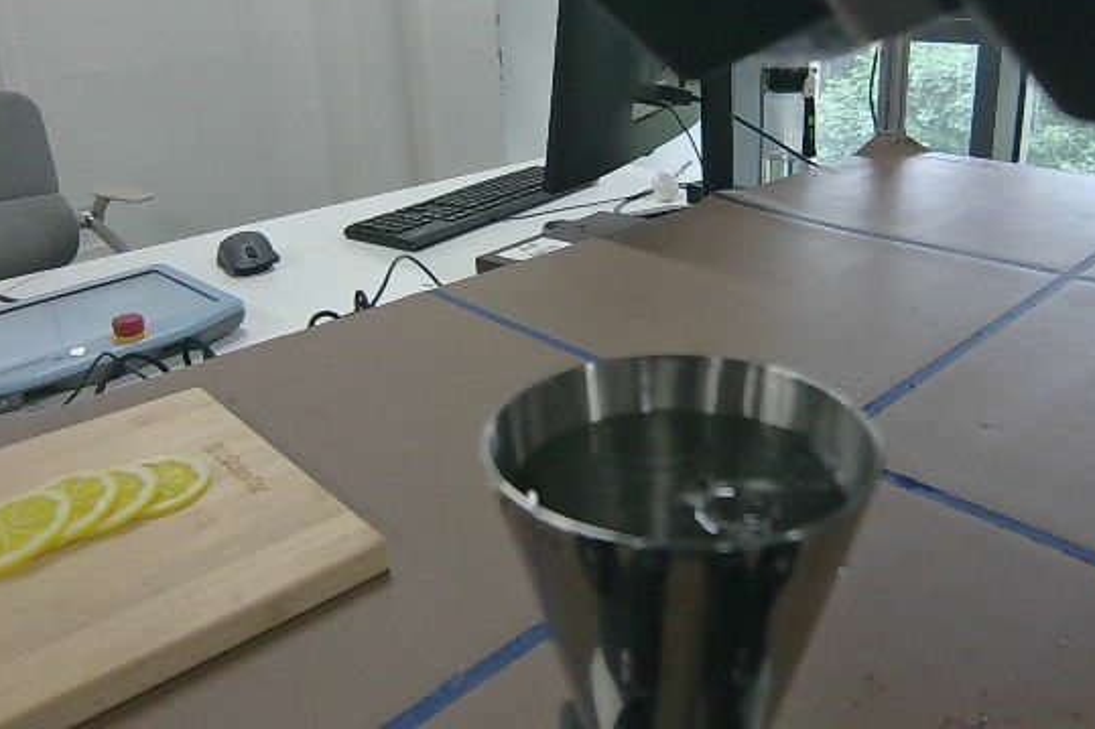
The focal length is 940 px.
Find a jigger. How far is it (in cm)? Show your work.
Position in the image: (693, 591)
Edges: (517, 542), (848, 542)
Span in pixels = 848 - 517 = 331 px
Actual span ≈ 6.4 cm
Depth = focal length * actual span / span in pixels = 940 * 6.4 / 331 = 18.2 cm
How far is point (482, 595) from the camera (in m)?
0.44
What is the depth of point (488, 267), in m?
1.02
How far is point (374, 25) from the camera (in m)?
2.66
